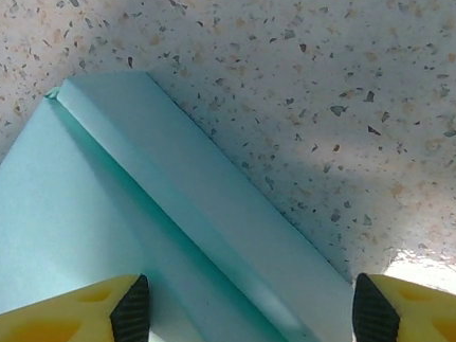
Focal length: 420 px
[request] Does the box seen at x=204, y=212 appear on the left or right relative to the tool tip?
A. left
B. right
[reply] A
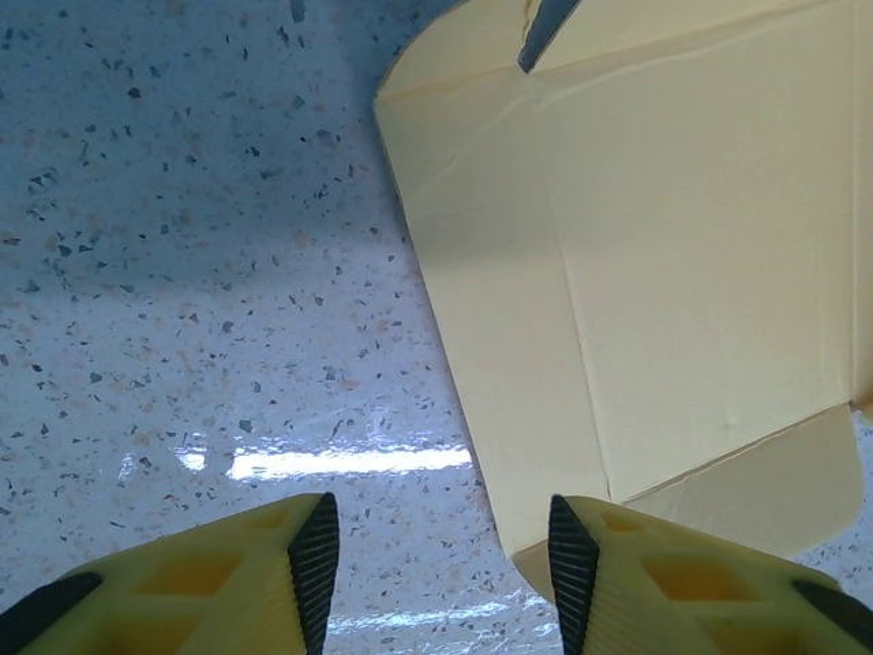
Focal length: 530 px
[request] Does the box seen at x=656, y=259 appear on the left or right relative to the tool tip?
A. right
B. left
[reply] A
